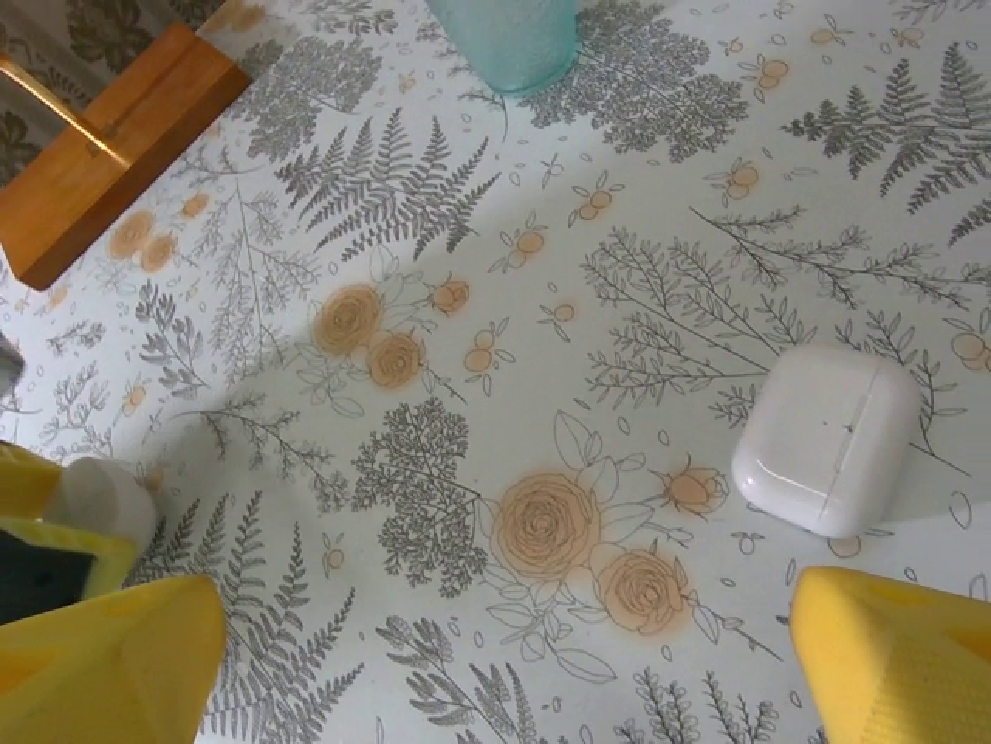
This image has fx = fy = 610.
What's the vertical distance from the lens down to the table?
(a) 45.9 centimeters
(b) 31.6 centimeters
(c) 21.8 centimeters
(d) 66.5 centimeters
c
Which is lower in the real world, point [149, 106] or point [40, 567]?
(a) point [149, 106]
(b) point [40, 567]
a
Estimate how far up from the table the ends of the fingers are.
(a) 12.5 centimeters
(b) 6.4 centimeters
a
